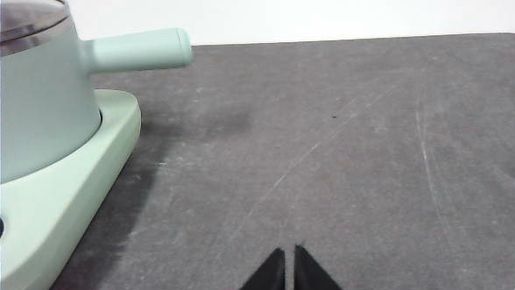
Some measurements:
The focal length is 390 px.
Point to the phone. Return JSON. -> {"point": null}
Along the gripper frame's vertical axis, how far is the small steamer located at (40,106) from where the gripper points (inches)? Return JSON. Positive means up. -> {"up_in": 0.5}
